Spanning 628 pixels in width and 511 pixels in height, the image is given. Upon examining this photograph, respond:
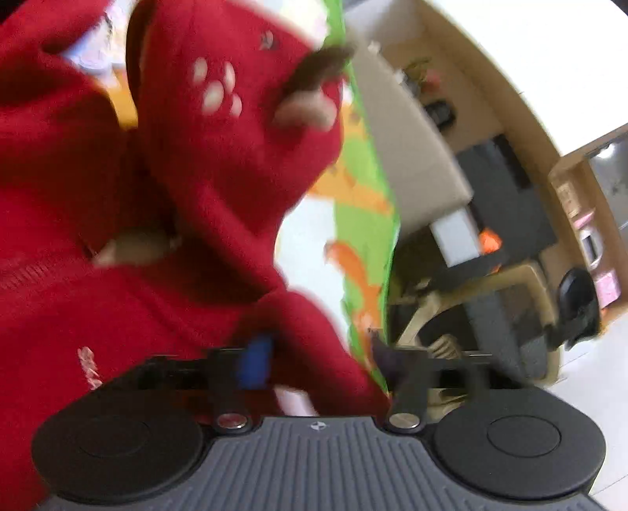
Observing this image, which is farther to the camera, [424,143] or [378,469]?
[424,143]

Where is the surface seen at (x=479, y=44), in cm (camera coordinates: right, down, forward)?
(81.0, -111.8, 98.7)

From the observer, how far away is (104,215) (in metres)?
0.147

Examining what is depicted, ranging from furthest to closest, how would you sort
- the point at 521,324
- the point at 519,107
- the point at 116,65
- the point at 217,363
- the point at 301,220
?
the point at 519,107 > the point at 521,324 > the point at 301,220 > the point at 116,65 > the point at 217,363

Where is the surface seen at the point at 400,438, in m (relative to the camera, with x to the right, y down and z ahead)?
(0.017, 0.035, 0.050)

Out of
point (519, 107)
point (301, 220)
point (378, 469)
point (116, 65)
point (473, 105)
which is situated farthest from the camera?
point (473, 105)

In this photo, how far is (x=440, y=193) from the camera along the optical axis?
1.110m

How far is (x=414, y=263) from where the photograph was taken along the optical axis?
1.302 metres

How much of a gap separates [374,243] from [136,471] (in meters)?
0.581

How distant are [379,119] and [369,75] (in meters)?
0.272

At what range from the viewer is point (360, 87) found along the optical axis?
1.215 meters

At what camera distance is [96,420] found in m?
0.045

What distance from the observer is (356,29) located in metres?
1.544

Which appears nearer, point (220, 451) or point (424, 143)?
point (220, 451)

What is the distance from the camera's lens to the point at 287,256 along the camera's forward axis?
37.1 cm

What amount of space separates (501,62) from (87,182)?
63.57 inches

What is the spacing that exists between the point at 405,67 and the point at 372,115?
51.0 centimetres

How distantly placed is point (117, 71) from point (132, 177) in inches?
7.59

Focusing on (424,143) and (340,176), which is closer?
(340,176)

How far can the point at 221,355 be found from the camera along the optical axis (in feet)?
0.297

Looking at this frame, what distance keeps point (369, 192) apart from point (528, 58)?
1.291 meters

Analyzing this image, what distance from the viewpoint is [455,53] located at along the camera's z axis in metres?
1.263

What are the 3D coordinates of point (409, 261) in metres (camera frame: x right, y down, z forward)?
(0.421, -0.027, 1.317)
